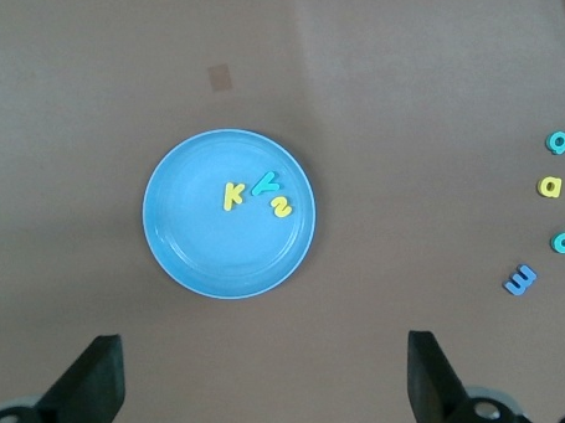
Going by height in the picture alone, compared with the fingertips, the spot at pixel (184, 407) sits lower.
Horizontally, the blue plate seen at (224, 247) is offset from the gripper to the left.
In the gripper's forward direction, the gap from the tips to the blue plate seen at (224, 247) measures 40.4cm.
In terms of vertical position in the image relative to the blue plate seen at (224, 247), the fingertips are further down.
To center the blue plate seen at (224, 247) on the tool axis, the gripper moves 7.9cm to the left and 7.7cm down.
